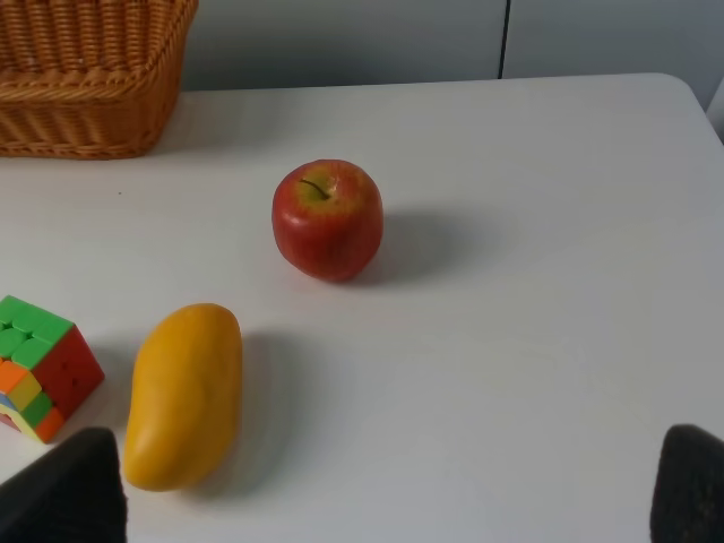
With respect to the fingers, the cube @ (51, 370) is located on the left.
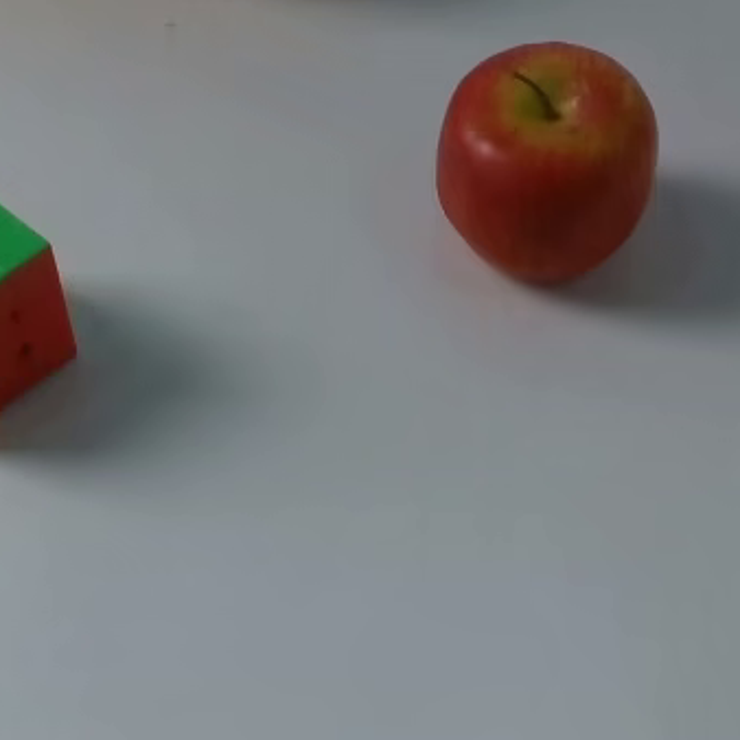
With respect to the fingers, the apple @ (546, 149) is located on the right.
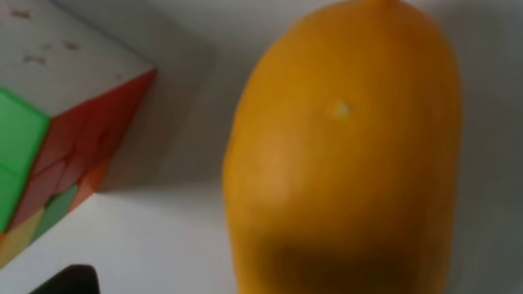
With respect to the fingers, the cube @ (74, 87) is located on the left.
